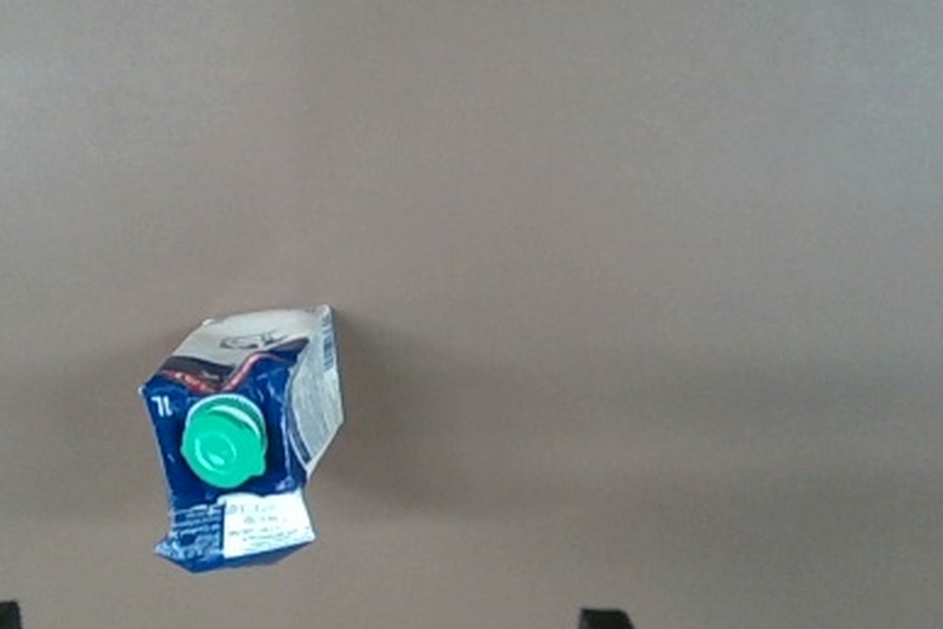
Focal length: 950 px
The round green screw cap lies at roughly 14.5 inches from the camera.
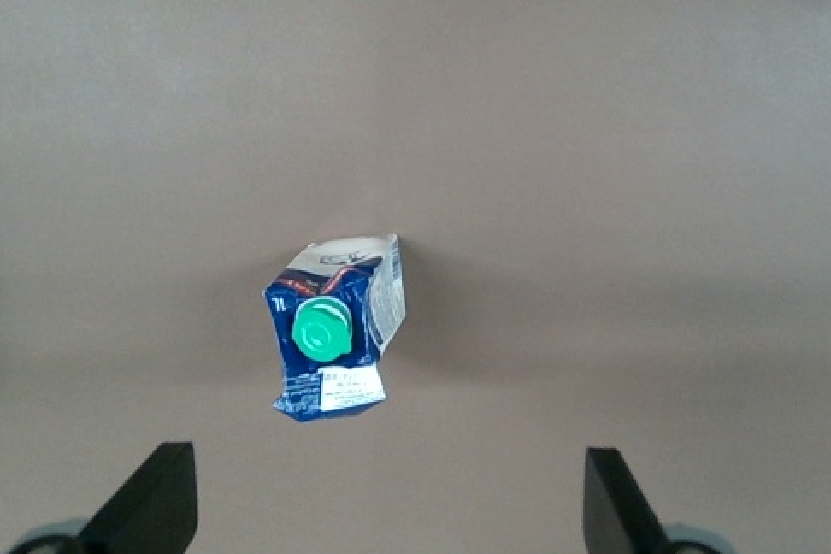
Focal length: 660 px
The round green screw cap lies at roughly 14.5 inches from the camera.
